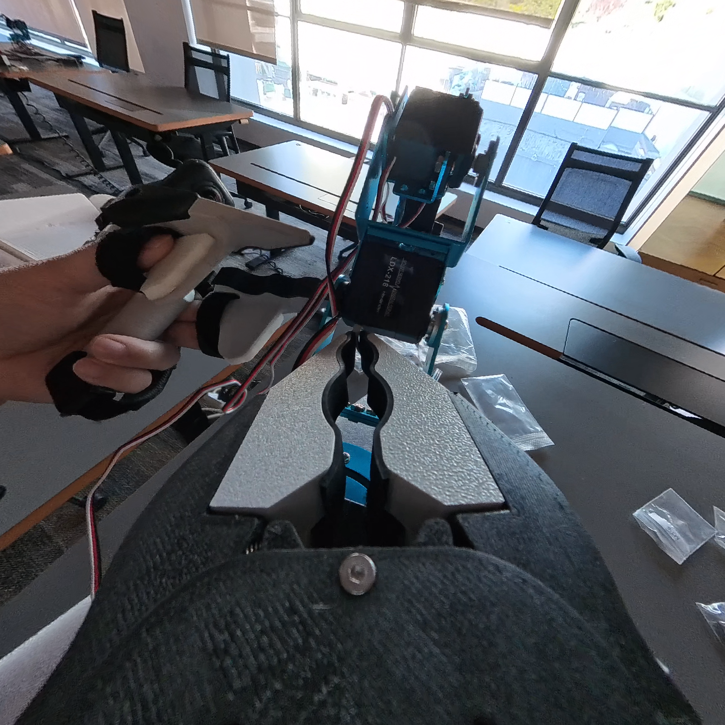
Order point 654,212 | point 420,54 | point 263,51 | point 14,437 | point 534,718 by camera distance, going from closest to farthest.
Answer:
point 534,718 < point 14,437 < point 654,212 < point 420,54 < point 263,51

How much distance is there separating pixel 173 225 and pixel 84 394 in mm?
99

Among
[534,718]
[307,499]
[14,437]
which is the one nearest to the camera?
[534,718]

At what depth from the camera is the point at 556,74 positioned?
2335mm

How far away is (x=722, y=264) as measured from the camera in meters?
2.03

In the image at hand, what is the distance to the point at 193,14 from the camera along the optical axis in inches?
128.03

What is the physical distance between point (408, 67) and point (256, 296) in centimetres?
374.8

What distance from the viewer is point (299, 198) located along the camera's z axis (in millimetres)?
1496

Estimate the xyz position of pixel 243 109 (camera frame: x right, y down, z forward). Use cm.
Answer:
(-83.7, -178.2, 214.5)

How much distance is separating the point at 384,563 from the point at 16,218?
1.32 meters

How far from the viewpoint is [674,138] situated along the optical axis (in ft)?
7.39

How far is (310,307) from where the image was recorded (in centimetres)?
15.2

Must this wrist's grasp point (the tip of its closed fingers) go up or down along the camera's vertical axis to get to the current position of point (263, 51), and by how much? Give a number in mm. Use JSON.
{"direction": "up", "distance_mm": 3245}

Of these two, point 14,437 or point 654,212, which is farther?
point 654,212

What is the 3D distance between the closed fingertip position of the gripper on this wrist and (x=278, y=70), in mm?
4611

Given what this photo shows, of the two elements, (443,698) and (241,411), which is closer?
(443,698)

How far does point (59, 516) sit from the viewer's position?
105.8cm

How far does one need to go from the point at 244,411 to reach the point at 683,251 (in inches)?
121.74

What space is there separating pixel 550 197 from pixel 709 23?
1.53m

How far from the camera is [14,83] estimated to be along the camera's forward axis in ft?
7.51

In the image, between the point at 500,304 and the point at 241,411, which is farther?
the point at 500,304

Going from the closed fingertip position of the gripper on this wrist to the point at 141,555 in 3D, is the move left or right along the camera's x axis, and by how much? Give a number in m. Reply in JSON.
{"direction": "left", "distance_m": 0.039}

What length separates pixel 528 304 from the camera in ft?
1.52

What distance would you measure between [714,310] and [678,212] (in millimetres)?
1160

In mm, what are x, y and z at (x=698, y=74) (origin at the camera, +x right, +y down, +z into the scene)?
(2242, -1920, 2028)

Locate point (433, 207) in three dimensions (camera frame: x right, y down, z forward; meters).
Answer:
(0.041, -0.088, 0.173)

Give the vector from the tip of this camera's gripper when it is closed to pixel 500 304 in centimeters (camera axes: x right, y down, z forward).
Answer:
(20.7, -7.3, 30.0)
